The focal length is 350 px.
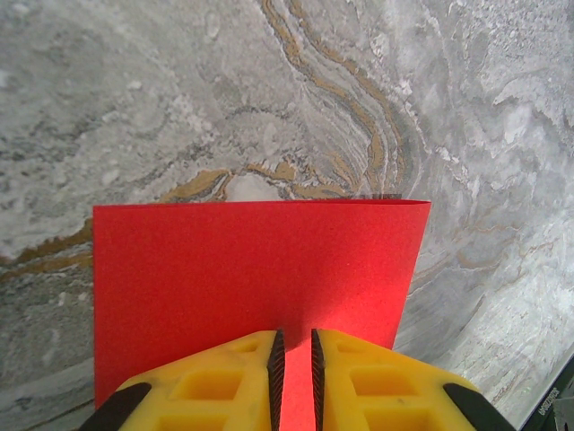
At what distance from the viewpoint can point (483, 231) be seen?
15.8cm

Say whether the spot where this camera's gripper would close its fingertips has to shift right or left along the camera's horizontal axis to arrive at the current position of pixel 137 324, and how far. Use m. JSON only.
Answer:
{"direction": "left", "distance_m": 0.031}

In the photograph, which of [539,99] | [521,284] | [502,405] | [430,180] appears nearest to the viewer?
[430,180]

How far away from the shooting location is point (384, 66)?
3.58 inches

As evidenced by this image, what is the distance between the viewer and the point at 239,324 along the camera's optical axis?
0.083m

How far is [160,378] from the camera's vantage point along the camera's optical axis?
6.4 centimetres

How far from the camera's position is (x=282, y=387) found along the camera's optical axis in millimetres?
91

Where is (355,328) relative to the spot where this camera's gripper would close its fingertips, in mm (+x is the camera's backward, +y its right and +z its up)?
(-19, 19, -1)

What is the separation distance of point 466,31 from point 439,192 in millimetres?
52

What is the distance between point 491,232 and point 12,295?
0.175 m

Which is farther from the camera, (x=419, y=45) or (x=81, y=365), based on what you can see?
(x=419, y=45)

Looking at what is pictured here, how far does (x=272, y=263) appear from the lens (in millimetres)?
83

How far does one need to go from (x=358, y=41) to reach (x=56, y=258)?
0.077m

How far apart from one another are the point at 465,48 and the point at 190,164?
3.81 inches

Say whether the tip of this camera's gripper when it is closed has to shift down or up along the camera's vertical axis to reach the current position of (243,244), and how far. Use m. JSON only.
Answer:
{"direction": "up", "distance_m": 0.029}

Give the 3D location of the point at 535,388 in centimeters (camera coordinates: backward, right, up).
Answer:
(-33.3, 23.4, -16.5)

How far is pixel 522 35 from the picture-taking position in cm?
13.2

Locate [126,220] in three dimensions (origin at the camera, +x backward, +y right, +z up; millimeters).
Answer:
(-61, -29, -1)

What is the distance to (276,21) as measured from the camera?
69 mm

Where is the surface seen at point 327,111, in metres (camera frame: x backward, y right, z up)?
(-0.083, 0.009, 0.025)

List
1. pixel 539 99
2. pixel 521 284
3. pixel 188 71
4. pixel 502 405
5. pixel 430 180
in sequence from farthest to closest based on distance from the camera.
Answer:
pixel 502 405
pixel 521 284
pixel 539 99
pixel 430 180
pixel 188 71

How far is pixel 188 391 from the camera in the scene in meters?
0.064

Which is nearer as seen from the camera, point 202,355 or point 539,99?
point 202,355

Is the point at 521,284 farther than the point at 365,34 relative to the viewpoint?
Yes

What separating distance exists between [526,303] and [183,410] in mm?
249

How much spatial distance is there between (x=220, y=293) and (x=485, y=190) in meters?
0.123

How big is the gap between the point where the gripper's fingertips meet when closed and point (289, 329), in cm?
0.5
